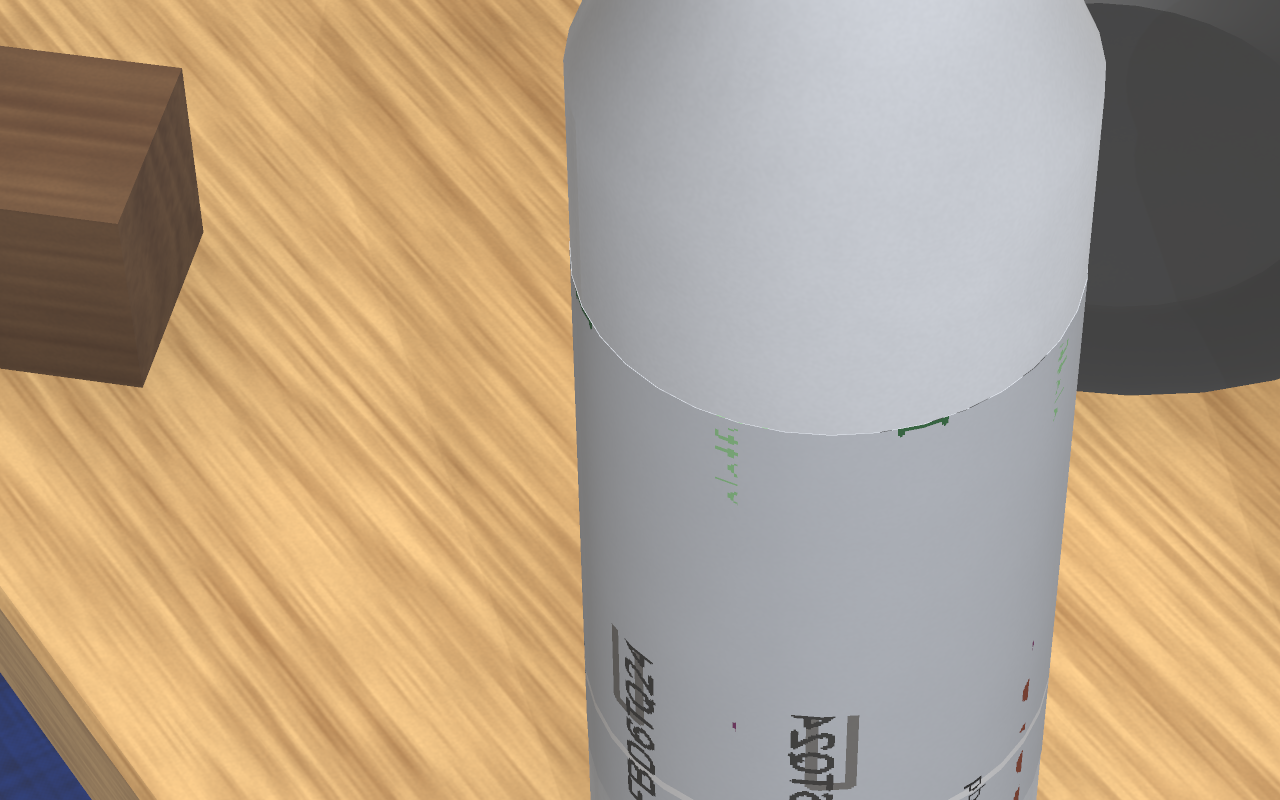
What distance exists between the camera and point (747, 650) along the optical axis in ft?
1.930

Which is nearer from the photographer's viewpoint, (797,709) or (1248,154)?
(797,709)

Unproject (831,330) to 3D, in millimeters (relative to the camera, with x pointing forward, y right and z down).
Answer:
(536, 26, -9)

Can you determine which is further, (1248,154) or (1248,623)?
(1248,154)

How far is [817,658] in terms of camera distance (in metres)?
0.586

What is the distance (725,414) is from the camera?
553 mm

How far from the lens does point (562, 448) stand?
754mm

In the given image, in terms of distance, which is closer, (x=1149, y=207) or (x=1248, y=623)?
(x=1248, y=623)

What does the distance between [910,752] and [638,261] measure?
10.6 cm

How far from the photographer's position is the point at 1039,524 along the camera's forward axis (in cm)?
59.0

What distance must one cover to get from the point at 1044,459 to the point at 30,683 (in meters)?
0.238

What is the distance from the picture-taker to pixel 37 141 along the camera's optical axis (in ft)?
2.463

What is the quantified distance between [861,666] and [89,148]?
0.230 metres

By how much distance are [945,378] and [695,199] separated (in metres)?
0.047

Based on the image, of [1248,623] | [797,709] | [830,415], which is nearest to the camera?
[830,415]

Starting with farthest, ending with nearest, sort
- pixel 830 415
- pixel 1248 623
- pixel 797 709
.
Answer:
pixel 1248 623 → pixel 797 709 → pixel 830 415

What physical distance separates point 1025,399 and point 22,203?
24.9 cm

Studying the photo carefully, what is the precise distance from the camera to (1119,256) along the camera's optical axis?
78.3cm

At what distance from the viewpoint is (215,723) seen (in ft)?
2.326

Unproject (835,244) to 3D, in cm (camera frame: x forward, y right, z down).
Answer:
(52.4, 2.6, -2.1)

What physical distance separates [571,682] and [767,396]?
17.8 centimetres

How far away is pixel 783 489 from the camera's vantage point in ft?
1.837

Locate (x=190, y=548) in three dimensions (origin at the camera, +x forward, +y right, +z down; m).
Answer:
(0.738, -0.084, 0.028)
